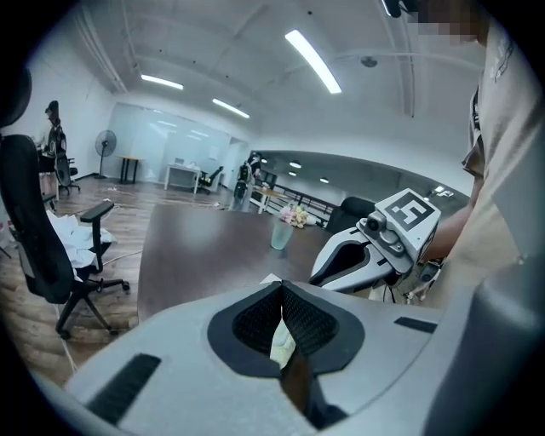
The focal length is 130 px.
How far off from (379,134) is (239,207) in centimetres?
351.4

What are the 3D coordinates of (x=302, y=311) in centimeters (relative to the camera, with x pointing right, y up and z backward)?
(1.8, -6.4, -7.5)

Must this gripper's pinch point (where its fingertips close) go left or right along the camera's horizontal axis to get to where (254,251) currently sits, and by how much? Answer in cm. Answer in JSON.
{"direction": "left", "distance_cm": 8.6}

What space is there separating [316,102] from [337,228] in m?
3.756

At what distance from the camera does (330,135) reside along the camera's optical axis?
2.737m

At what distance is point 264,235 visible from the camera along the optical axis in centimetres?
60.7

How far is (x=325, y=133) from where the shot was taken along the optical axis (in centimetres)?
282.5

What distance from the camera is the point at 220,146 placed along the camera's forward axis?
4.300 metres

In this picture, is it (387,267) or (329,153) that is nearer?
(387,267)

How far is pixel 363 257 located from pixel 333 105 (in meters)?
4.040

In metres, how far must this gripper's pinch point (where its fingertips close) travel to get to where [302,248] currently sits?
0.516

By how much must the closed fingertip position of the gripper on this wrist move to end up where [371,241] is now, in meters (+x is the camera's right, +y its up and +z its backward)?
(0.130, 0.019, -0.051)

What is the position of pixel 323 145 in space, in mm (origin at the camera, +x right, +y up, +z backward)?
(1183, 1836, -2903)

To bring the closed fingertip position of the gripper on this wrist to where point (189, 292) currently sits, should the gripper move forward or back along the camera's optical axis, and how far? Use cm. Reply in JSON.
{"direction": "forward", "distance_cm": 9.3}

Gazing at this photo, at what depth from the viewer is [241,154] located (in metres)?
5.312

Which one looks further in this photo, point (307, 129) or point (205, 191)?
point (205, 191)

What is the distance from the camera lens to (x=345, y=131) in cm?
247.0

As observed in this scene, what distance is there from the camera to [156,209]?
1.436 ft

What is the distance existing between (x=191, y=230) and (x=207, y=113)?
5.280 metres

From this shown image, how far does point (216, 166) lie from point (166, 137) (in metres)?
2.070

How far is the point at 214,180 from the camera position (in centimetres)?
467.3

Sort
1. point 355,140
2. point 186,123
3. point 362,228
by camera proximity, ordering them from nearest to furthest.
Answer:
point 362,228 → point 355,140 → point 186,123

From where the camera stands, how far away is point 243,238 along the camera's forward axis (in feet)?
1.657

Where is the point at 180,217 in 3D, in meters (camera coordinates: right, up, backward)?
(-0.399, 0.000, -0.463)

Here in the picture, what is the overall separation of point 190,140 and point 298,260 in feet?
16.927

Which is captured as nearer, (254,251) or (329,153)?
(254,251)

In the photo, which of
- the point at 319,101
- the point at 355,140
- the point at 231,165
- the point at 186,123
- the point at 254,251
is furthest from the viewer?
the point at 231,165
